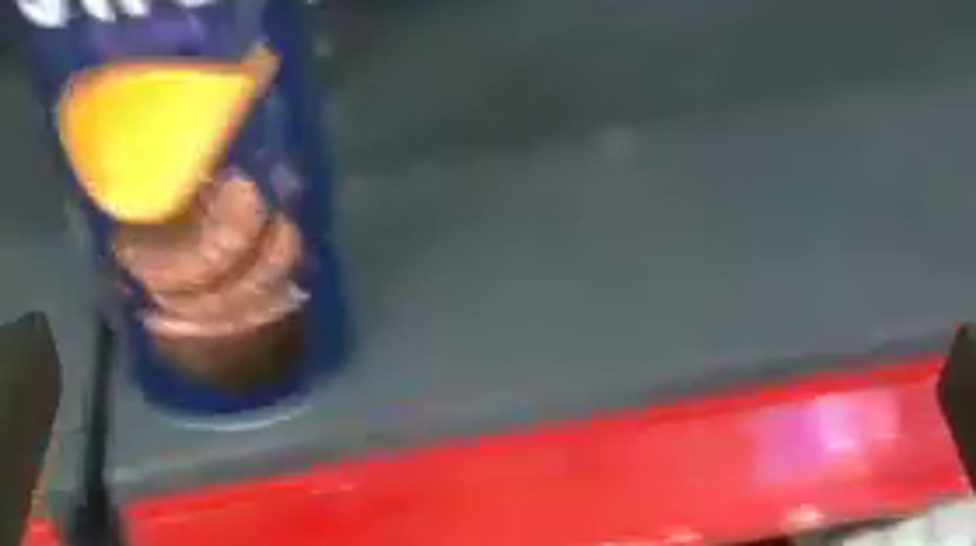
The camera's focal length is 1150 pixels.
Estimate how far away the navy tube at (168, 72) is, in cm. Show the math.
True size: about 6.1 cm
Opposite edges: (45, 96), (309, 46)
Apparent size = sqrt((309 - 45)^2 + (96 - 46)^2) = 269 px
Depth = focal length * true size / apparent size = 1150 * 6.1 / 269 = 26.1 cm
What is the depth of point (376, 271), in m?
0.362
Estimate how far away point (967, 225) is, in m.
0.350
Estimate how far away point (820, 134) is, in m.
0.402
